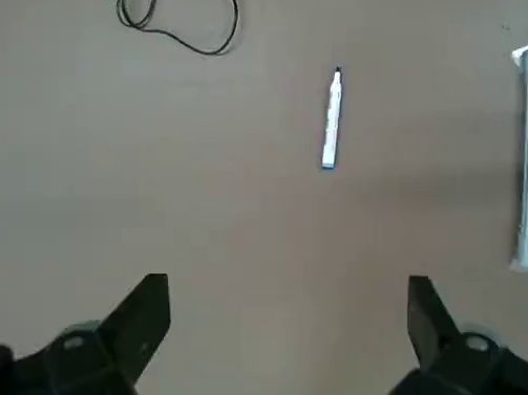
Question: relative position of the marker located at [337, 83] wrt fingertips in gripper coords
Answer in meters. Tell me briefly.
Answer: You'd move 0.035m right, 0.089m up and 0.407m forward.

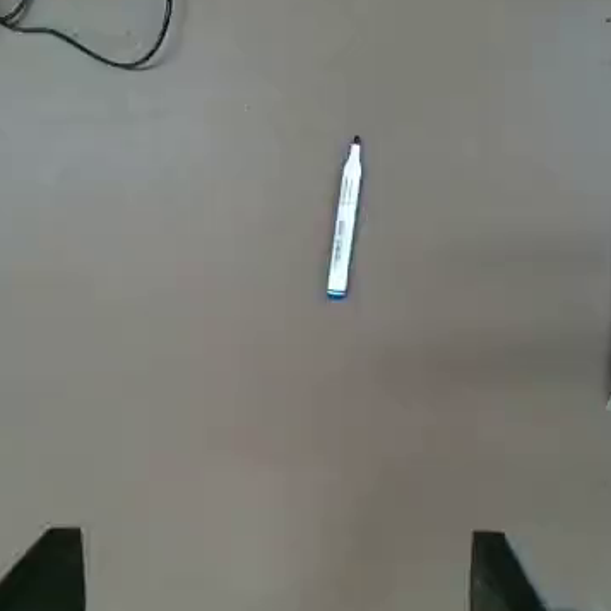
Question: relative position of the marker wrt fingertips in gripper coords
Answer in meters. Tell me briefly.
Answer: You'd move 0.032m right, 0.129m up and 0.423m forward.

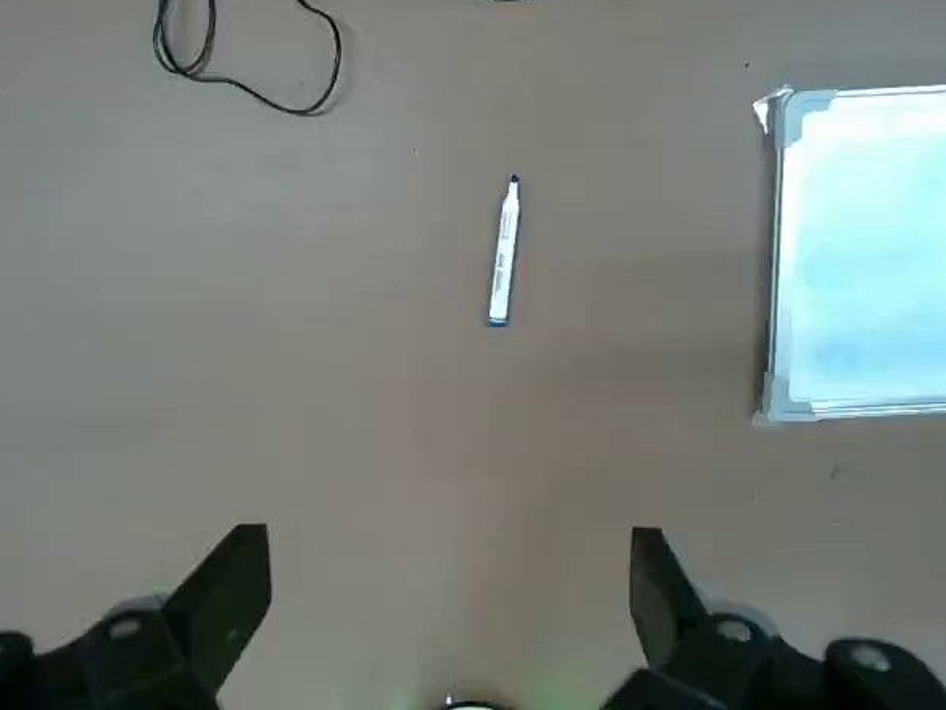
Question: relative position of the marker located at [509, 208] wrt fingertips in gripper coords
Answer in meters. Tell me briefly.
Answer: You'd move 0.022m right, 0.114m up and 0.421m forward.

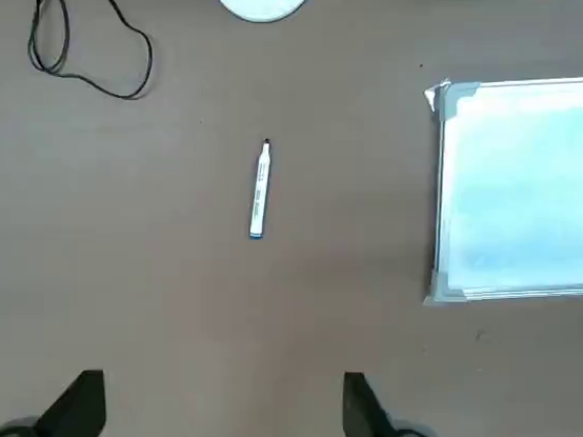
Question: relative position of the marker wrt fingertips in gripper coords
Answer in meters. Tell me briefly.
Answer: You'd move 0.022m right, 0.114m up and 0.420m forward.

